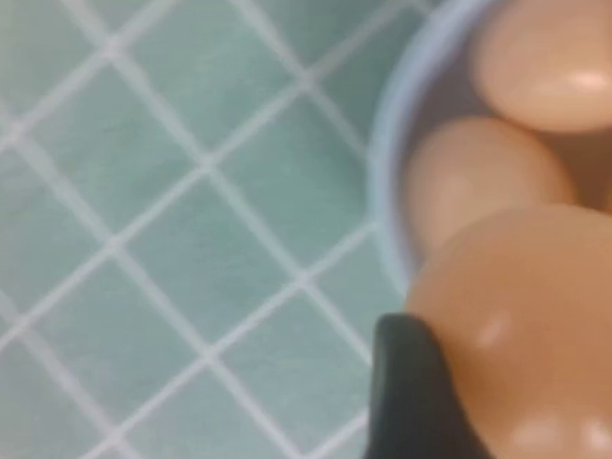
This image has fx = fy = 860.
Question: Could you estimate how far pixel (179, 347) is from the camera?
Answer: 11.0in.

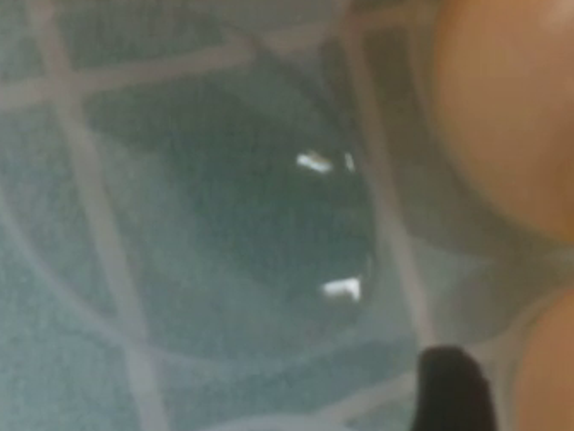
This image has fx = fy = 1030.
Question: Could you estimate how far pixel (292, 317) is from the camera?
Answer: 5.2in.

